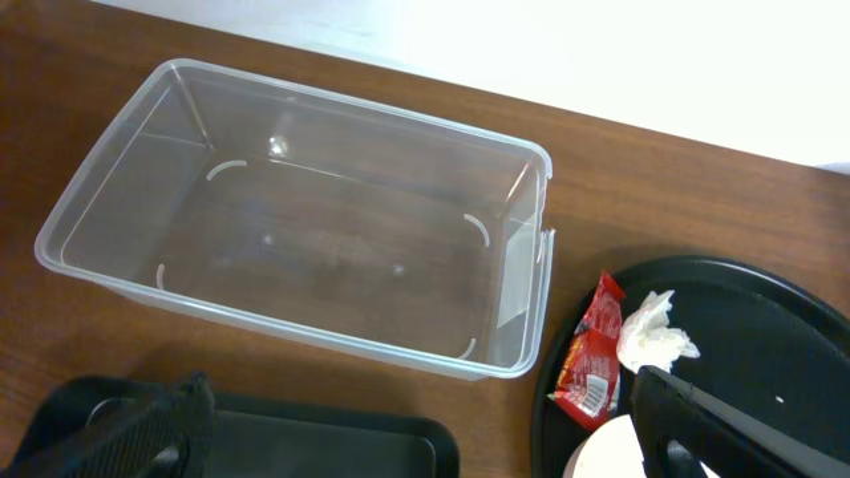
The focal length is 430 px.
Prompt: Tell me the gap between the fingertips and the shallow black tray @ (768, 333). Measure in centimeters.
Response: 44.9 cm.

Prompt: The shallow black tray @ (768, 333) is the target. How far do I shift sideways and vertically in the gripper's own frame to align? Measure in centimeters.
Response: Right: 32.2 cm, down: 18.5 cm.

